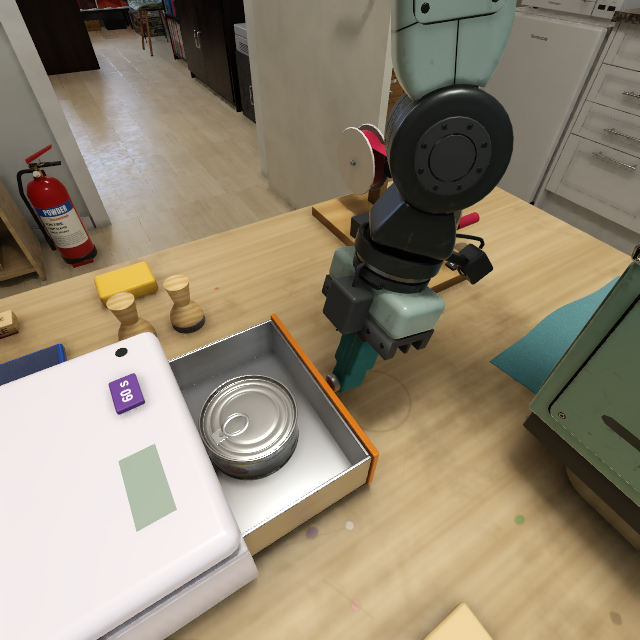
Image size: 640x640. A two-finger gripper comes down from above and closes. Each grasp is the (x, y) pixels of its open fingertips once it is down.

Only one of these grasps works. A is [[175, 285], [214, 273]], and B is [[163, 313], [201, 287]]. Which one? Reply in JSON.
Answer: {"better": "B", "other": "misses"}

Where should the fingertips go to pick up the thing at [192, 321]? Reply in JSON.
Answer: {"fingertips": [[160, 307], [203, 294]]}

